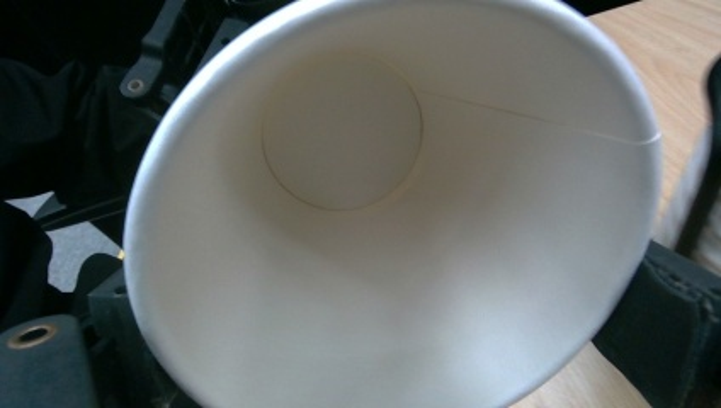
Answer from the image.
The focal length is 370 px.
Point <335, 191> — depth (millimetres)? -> 123 millimetres
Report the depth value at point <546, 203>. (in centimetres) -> 7.5 centimetres
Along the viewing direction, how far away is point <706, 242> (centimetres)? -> 12.6 centimetres
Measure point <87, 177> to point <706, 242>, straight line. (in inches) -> 18.1 inches
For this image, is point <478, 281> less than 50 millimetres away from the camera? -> no
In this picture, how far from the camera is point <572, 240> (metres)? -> 0.071 metres
